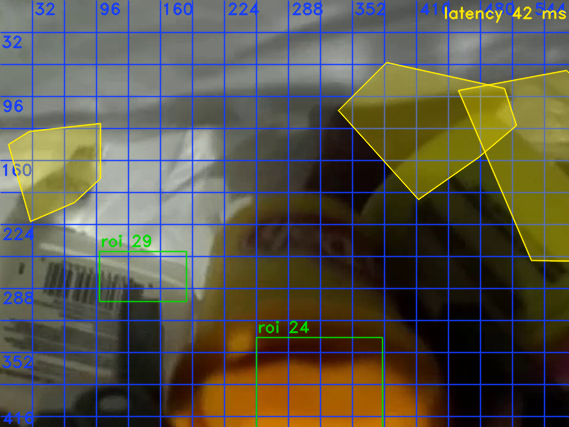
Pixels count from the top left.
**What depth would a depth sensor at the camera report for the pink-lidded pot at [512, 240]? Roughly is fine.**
19cm

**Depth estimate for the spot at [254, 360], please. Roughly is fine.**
15cm

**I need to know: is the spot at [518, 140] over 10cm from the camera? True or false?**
true

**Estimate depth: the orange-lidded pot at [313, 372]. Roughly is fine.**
15cm

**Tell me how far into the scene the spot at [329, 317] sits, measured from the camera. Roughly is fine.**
15cm

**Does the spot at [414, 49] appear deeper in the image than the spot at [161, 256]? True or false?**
false

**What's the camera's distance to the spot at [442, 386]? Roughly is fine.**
16cm

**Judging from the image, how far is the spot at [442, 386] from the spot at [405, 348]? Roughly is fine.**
1cm

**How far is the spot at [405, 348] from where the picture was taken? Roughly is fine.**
15cm

